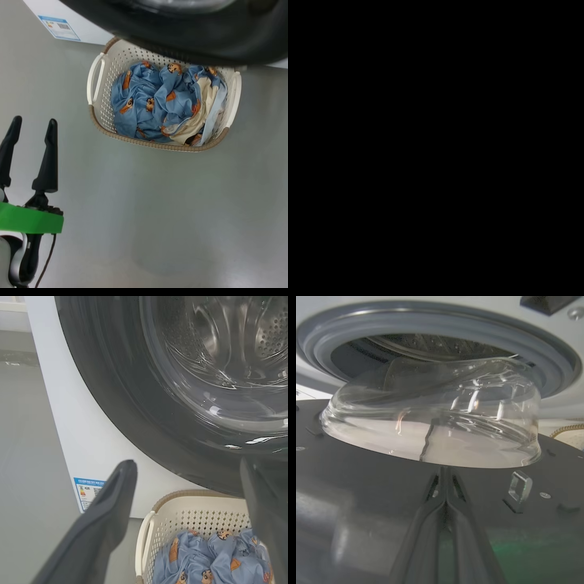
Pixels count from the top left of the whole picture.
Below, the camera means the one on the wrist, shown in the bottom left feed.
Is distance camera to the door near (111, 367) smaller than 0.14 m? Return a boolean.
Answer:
false
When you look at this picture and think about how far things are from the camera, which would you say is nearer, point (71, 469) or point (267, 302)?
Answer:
point (267, 302)
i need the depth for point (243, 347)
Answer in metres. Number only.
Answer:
0.366
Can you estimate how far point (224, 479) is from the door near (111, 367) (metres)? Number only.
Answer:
0.238
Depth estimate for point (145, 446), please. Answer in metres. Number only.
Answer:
0.415
